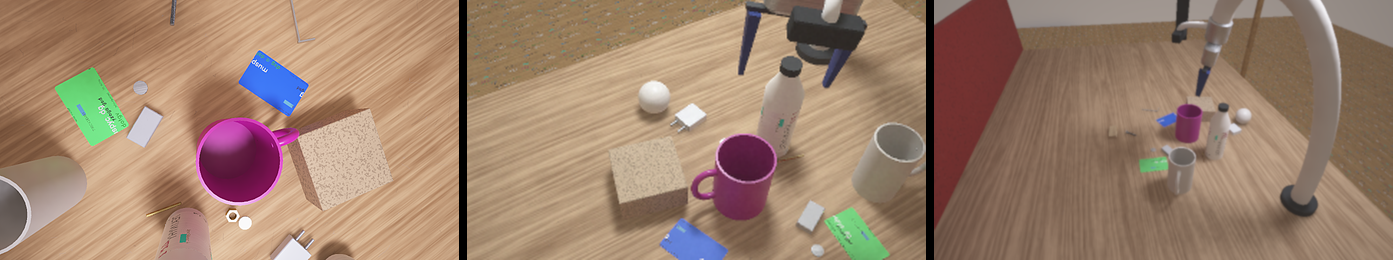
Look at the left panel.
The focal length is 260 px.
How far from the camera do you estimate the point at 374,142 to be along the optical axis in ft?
1.049

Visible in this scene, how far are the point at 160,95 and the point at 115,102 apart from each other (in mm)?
57

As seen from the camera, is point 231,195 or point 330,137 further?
point 330,137

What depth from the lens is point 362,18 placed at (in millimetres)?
365

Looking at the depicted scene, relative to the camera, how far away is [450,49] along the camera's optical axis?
0.384m

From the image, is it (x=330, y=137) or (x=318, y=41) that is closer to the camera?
(x=330, y=137)

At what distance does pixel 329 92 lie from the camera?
36.3 centimetres

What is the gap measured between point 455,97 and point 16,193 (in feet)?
1.992

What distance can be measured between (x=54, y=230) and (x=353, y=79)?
0.448m

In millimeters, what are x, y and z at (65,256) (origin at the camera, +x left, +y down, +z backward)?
(209, 162, -326)

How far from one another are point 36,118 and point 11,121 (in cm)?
2.8

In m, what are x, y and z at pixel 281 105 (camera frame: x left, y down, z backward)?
(-0.072, -0.034, -0.354)

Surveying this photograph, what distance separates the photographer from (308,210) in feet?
1.197

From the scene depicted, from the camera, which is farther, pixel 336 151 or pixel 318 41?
pixel 318 41

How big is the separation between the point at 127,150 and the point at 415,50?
43.4 centimetres

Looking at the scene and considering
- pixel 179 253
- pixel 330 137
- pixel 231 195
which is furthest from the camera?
pixel 330 137

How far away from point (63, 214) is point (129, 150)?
114 mm

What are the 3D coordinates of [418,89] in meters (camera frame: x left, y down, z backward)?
(-0.281, -0.061, -0.380)

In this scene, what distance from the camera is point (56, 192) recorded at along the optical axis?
25.8 cm

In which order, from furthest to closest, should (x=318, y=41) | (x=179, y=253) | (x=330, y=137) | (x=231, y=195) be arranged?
(x=318, y=41) > (x=330, y=137) > (x=231, y=195) > (x=179, y=253)

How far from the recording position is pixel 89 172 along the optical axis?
0.326 metres

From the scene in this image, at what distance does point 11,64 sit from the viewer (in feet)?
1.020

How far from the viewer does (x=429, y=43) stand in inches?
14.95
